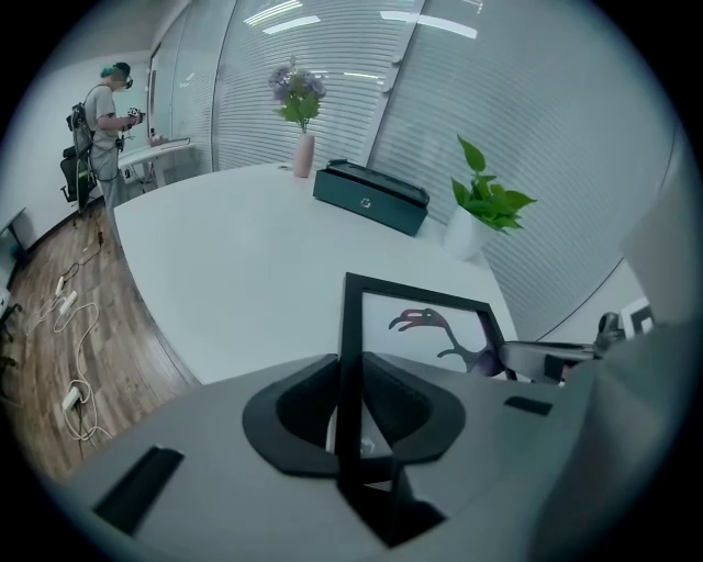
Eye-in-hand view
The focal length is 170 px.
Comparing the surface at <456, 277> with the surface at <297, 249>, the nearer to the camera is the surface at <297, 249>.
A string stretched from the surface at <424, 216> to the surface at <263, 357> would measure 34.0 cm.
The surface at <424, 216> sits 30.3 cm from the camera.
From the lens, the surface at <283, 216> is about 24.9 cm away.
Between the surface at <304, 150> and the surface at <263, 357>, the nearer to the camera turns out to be the surface at <263, 357>.
